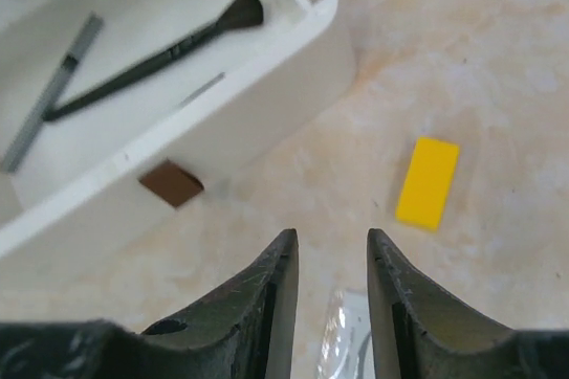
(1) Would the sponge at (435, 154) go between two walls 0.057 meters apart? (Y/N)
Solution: Y
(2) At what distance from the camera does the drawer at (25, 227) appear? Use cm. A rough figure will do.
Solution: 23 centimeters
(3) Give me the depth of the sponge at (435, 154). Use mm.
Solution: 259 millimeters
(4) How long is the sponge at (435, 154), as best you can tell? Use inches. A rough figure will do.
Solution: 2 inches
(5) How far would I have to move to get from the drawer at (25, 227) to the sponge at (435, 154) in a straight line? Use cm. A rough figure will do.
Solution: 22 centimeters
